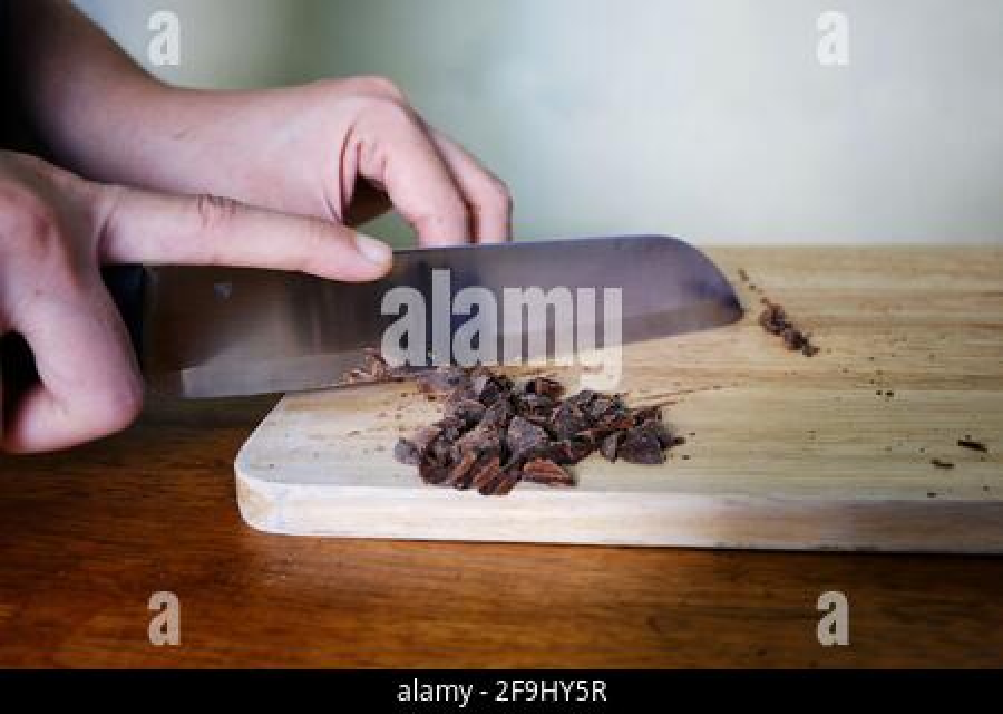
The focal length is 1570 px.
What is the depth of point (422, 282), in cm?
46.5
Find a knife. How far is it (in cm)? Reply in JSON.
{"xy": [355, 322], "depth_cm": 45.7}
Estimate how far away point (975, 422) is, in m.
0.418
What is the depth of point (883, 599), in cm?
35.6
